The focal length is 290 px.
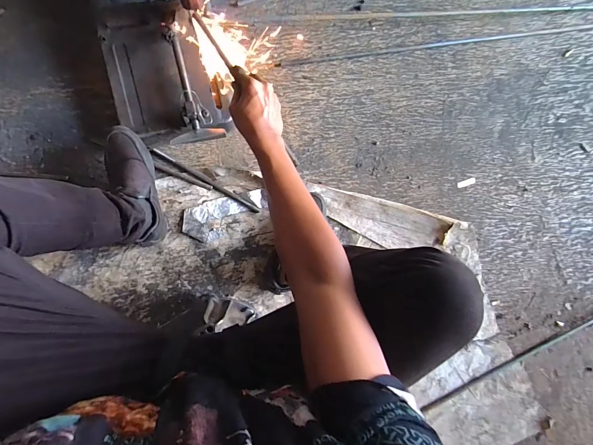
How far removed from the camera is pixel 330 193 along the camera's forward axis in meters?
0.783

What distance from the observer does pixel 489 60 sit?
86.9 centimetres

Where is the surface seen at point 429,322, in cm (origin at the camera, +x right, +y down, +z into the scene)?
(14.3, 10.7, 31.4)

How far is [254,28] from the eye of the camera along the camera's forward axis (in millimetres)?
757

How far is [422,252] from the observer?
35.8 centimetres

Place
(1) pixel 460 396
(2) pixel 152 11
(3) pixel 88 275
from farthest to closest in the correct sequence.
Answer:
(1) pixel 460 396 > (3) pixel 88 275 > (2) pixel 152 11

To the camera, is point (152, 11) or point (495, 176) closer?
point (152, 11)

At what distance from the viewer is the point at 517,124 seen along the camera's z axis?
88.8 cm

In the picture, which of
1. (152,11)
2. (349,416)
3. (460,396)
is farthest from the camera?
(460,396)

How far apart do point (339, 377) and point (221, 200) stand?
1.832ft

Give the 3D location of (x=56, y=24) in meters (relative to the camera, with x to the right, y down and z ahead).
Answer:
(-0.550, -0.455, 0.674)

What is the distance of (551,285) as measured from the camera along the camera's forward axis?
0.901 meters

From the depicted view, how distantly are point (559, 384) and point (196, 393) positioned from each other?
104.4cm

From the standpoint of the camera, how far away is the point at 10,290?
29.9 cm

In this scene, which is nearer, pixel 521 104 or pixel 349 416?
pixel 349 416

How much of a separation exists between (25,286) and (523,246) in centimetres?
111.6

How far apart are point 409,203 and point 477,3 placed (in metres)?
0.627

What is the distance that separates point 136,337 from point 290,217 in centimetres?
25.4

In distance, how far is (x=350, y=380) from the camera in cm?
25.8

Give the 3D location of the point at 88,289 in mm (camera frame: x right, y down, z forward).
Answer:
(-485, 156, 684)

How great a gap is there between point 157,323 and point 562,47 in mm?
1416

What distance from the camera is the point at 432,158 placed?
0.836 meters

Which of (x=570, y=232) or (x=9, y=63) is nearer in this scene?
(x=9, y=63)
